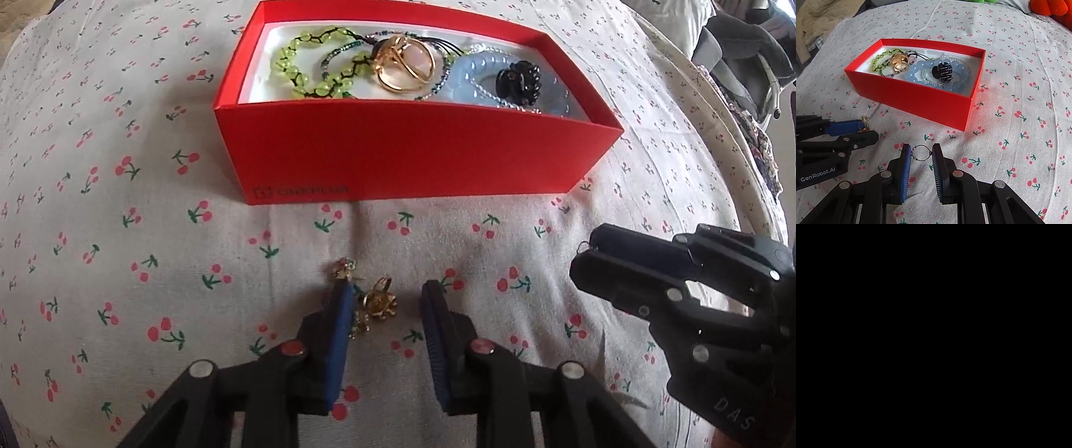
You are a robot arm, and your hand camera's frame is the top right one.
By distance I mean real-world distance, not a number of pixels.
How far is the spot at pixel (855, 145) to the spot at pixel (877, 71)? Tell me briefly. roughly 11.1 cm
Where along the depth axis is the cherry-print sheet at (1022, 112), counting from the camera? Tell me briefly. 15.5 cm.
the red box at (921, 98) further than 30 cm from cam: no
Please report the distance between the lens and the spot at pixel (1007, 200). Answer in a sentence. That's 5.4 cm.
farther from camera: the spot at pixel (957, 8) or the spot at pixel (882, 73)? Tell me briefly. The spot at pixel (957, 8), I'd say.
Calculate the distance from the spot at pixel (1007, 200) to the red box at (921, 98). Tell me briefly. Somewhere around 11.7 cm.
